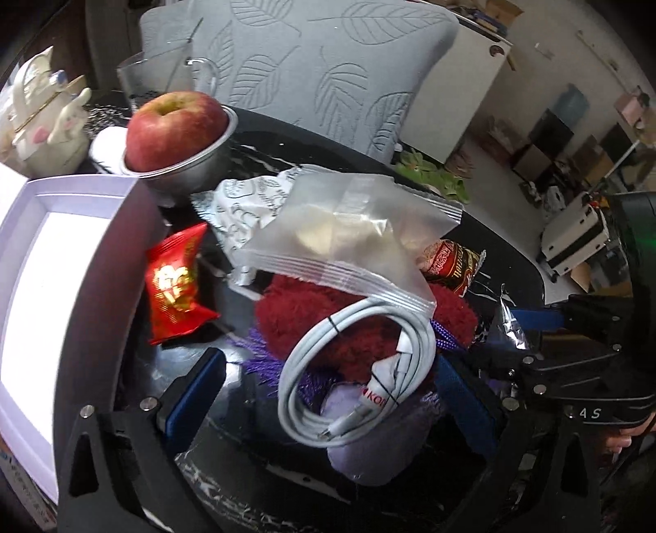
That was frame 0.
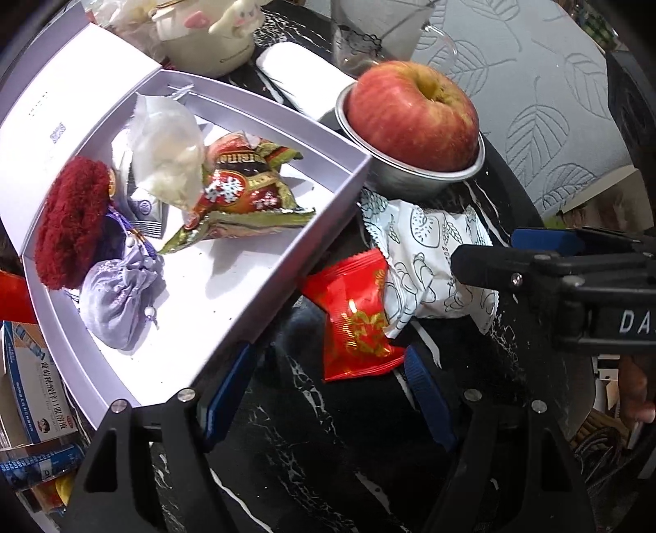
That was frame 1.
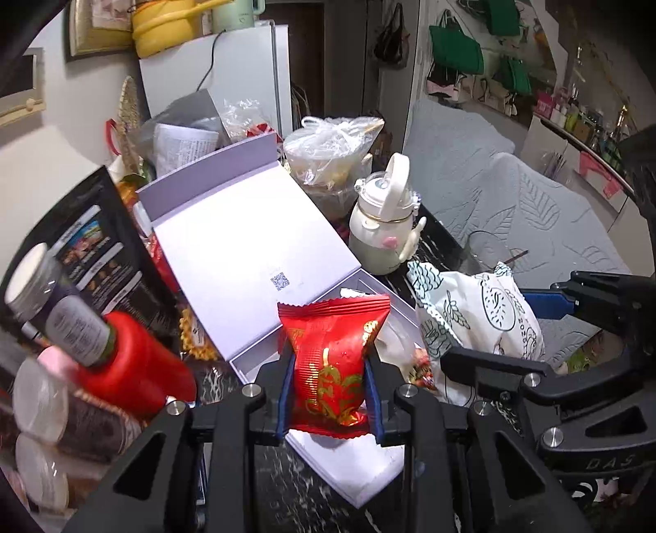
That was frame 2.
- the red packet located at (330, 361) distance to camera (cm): 9.1
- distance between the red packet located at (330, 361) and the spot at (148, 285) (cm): 29.7
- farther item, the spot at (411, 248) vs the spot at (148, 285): spot at (411, 248)
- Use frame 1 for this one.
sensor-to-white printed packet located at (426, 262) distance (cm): 11.8
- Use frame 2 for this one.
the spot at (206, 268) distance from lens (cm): 29.3
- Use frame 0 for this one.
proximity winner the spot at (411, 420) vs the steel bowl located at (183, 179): spot at (411, 420)
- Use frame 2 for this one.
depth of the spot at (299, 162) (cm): 37.2
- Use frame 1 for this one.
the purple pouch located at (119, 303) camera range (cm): 11.9
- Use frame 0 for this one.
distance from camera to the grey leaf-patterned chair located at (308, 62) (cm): 27.1
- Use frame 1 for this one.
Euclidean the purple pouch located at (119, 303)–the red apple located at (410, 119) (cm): 19.4
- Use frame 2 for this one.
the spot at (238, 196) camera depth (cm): 33.6
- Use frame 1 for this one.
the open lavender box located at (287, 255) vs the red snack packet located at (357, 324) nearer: open lavender box
